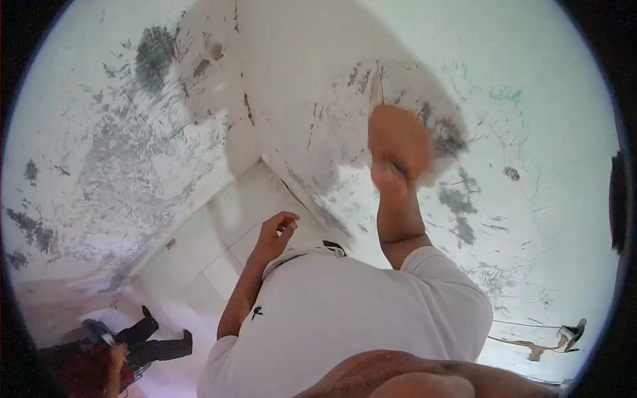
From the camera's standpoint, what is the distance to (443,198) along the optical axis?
0.380 m

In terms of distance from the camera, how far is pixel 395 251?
400mm

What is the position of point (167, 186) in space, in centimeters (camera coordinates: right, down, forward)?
(-76.9, -8.3, 87.4)

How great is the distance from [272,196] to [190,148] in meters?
0.808

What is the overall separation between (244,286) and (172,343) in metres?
1.324

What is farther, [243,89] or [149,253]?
[149,253]

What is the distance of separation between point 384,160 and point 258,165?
4.828 ft

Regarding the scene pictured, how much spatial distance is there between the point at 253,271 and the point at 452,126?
48.9cm

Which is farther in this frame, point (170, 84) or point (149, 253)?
point (149, 253)

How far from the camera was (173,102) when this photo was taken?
544 mm

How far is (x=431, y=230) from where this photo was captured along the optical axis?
484mm

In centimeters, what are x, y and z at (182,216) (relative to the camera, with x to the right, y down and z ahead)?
(-92.7, 10.5, 122.7)

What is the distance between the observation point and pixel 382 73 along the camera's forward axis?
296 millimetres

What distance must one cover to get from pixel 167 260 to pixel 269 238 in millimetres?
1414

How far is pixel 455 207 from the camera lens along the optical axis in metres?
0.368

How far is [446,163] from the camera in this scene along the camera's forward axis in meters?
0.321

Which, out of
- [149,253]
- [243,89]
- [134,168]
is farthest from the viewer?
[149,253]

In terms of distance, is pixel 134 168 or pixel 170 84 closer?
pixel 170 84

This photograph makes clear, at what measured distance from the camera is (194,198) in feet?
3.945

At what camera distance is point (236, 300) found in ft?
1.357

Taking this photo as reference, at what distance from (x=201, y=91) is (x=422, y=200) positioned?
0.824 m

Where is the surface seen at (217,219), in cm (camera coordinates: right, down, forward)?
(-72.3, 13.4, 141.6)

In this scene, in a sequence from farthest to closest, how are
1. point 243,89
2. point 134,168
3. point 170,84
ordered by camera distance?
point 243,89 → point 134,168 → point 170,84
